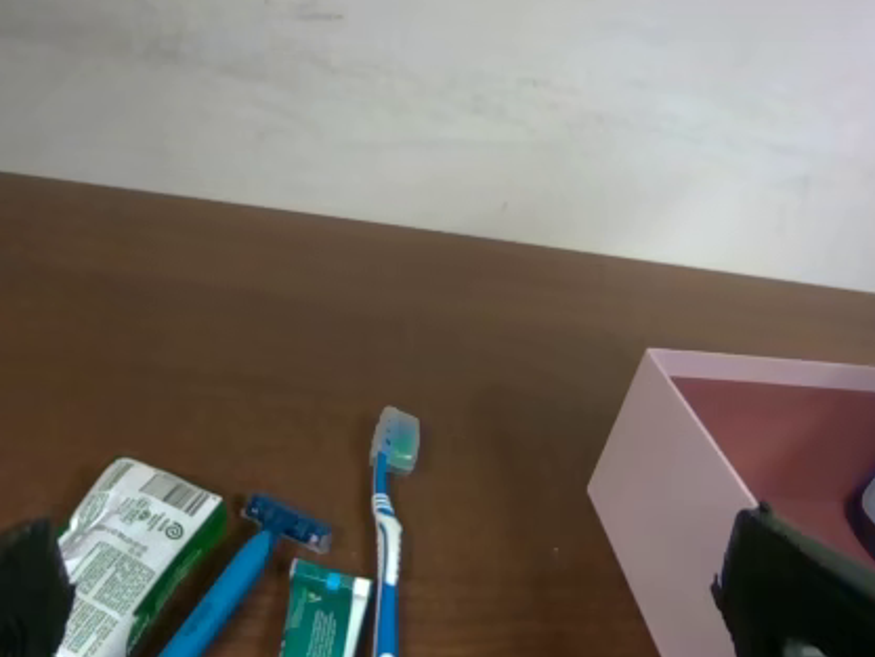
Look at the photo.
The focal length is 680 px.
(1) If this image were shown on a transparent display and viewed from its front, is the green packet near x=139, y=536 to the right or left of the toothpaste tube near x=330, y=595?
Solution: Left
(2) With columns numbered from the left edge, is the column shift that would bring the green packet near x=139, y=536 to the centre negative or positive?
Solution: Positive
